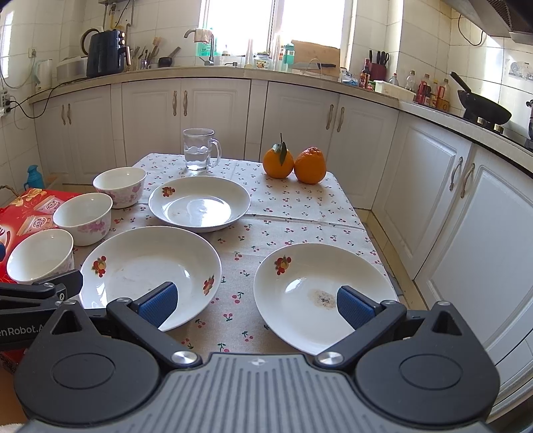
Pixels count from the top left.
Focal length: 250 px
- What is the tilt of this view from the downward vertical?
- about 59 deg
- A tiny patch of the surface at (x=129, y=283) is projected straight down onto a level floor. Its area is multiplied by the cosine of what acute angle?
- about 1 deg
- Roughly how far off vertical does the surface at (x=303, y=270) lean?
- about 59 deg
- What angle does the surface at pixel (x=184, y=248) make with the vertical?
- about 45 deg
